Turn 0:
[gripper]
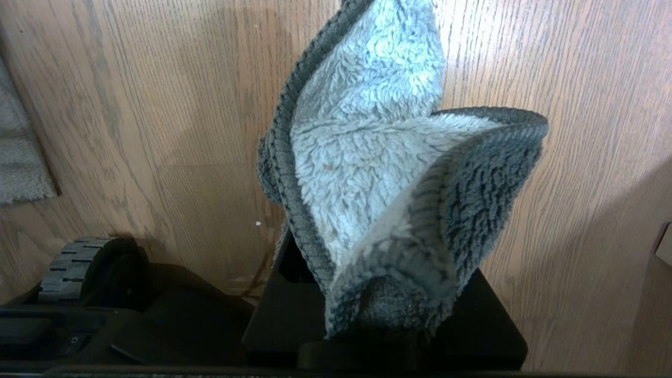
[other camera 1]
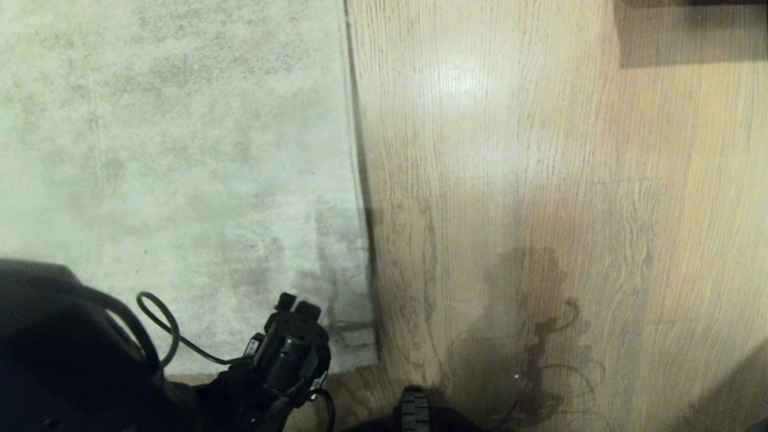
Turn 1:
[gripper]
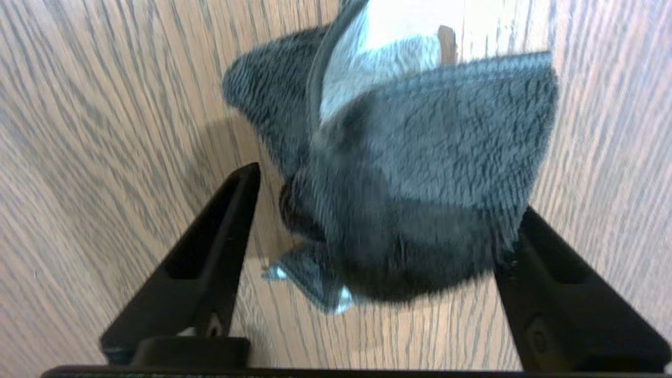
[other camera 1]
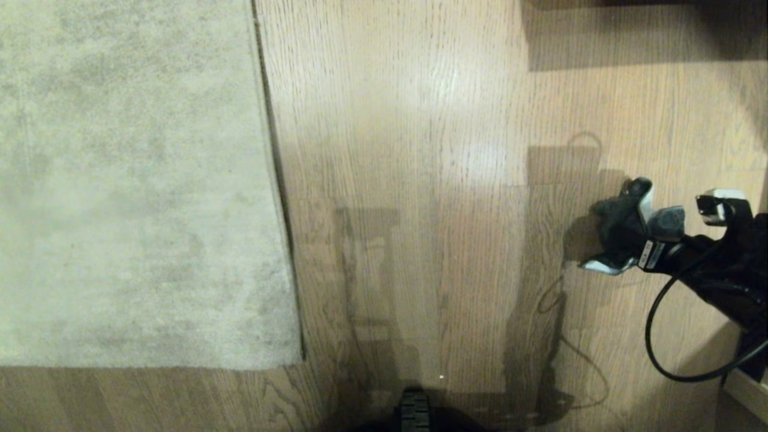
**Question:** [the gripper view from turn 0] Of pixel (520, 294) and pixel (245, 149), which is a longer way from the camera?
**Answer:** Pixel (520, 294).

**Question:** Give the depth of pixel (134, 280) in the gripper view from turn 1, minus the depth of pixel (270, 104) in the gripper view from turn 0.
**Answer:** -22.6 centimeters.

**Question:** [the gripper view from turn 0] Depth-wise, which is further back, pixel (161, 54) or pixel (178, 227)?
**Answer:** Pixel (178, 227).

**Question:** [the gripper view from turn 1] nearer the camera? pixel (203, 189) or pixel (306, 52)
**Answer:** Pixel (306, 52).

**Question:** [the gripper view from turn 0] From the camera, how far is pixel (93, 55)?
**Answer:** 41.1 centimeters.

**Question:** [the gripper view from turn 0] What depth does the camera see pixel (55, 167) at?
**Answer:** 46.6 centimeters.

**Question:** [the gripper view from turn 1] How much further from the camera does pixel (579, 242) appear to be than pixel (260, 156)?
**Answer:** 2.8 centimeters.

